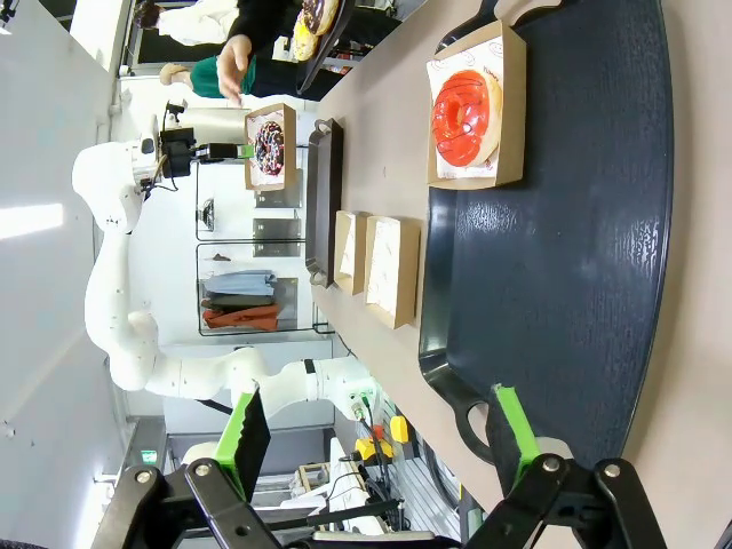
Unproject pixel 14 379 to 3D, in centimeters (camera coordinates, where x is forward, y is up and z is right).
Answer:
(198.3, -63.2, -233.8)

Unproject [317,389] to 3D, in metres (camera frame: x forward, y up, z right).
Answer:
(1.088, -0.284, -0.132)

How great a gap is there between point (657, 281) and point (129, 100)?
539.6cm

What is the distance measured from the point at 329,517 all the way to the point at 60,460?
3.030 metres

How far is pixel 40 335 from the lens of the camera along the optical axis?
245.8 cm

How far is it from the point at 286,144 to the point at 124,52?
507.8cm

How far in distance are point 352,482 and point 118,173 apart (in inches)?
41.01

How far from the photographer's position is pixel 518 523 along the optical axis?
71mm

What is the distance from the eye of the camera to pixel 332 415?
185.84 inches

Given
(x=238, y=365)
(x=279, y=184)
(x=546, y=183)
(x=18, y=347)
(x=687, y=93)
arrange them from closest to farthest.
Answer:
(x=687, y=93), (x=546, y=183), (x=279, y=184), (x=238, y=365), (x=18, y=347)

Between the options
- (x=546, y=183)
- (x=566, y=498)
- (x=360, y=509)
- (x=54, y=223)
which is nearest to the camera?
(x=566, y=498)

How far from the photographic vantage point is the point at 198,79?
2.721 metres

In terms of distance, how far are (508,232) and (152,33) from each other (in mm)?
5486

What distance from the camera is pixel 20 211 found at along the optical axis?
2171 millimetres

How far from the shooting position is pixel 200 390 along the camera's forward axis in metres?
0.998

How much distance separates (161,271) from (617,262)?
4764 millimetres

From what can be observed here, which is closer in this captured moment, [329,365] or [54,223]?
[329,365]

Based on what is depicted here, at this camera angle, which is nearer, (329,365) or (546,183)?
(546,183)

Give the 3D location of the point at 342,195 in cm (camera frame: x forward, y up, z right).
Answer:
(89.0, 19.4, -5.2)

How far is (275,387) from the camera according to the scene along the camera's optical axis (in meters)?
1.058

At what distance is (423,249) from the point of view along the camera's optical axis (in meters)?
0.526

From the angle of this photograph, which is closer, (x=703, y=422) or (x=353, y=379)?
(x=703, y=422)

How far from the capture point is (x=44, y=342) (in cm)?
249.7
